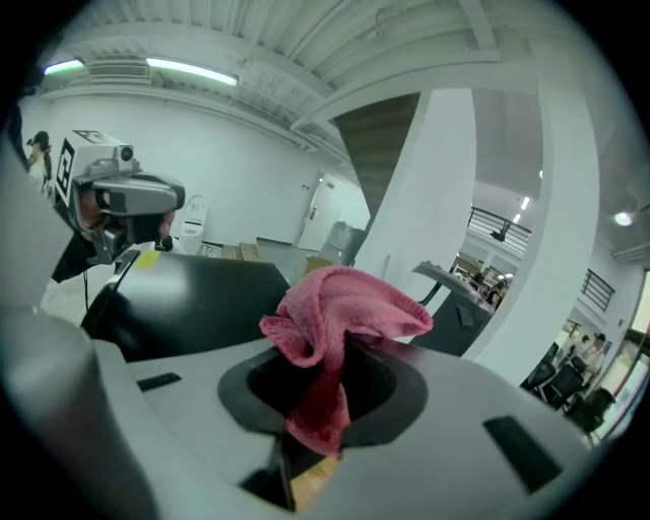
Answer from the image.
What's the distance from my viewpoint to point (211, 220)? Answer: about 274 cm
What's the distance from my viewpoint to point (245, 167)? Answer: about 263 cm
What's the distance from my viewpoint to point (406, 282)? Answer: about 116 cm
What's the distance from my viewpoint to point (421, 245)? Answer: about 152 cm
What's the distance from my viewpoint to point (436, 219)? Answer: about 149 cm
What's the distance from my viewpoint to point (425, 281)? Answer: about 99 cm
